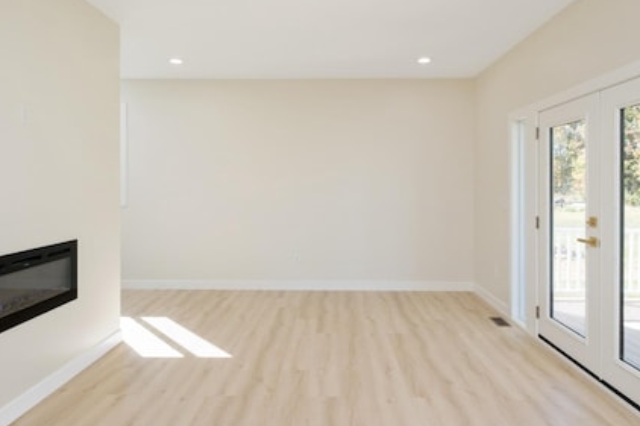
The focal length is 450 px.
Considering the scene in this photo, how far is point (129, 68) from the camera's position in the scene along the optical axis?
5.29 m

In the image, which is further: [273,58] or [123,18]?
[273,58]

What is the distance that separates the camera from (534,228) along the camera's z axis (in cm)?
397

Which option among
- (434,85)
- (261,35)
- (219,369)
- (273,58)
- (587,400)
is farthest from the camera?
(434,85)

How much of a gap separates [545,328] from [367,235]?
251cm

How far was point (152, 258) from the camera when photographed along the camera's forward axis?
19.5 feet

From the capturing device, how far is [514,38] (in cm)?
411

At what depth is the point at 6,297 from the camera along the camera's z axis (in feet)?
8.62

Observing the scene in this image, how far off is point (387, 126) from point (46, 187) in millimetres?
4030

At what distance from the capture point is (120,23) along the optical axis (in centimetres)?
380

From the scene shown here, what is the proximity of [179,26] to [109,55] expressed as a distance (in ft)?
2.05

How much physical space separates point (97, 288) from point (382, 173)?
11.8 feet

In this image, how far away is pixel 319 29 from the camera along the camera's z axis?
3.88m

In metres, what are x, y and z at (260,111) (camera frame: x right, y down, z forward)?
(-0.79, -1.34, 5.84)

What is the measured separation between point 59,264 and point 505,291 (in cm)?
411

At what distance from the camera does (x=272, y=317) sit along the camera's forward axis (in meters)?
4.70

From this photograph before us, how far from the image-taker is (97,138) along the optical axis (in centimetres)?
352

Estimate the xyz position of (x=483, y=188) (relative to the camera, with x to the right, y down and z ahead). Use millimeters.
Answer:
(1980, -302, 5430)

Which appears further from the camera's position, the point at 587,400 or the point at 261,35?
the point at 261,35

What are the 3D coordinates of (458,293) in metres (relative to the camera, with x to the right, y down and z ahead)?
(1.76, 1.01, 5.73)

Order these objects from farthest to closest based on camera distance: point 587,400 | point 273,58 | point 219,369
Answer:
point 273,58
point 219,369
point 587,400

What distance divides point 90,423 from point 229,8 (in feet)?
9.68
